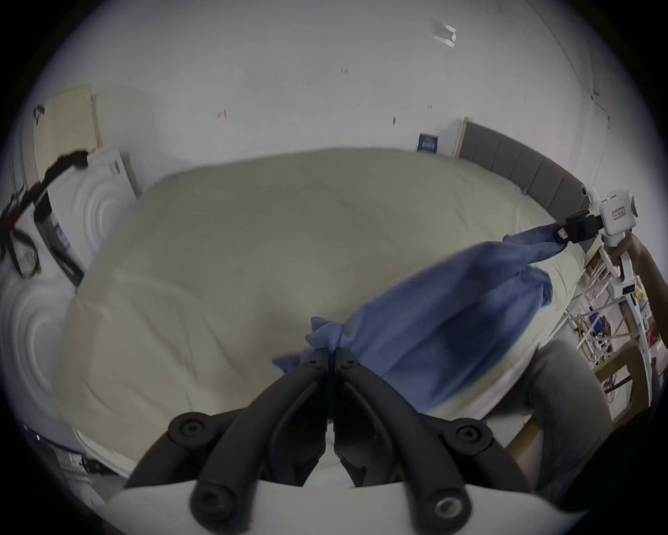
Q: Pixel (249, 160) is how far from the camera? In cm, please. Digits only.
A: 81.8
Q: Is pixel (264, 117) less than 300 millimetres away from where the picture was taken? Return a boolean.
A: False
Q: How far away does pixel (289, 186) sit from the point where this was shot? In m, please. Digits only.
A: 0.543
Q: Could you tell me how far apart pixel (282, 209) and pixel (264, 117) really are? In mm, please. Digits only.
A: 750
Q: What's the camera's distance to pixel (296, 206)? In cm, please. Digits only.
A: 46.1
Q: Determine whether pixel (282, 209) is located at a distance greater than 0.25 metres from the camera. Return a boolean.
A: True
